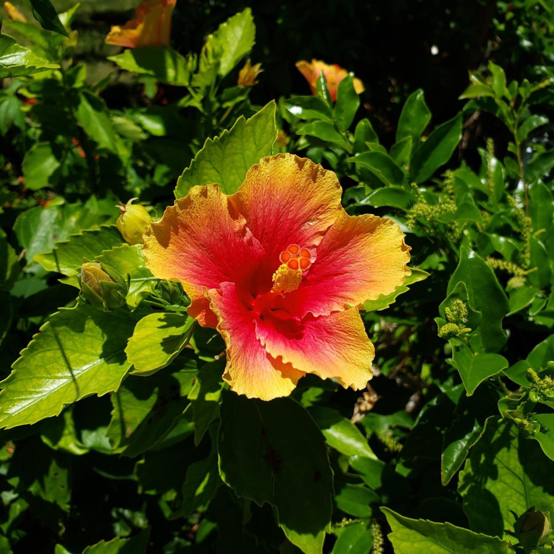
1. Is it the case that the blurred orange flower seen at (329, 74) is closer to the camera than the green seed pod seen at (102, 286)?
No
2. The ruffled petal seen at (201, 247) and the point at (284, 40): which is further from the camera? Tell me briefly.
the point at (284, 40)
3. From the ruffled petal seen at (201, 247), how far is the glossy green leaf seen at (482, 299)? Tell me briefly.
Best guess: 14.5 cm.
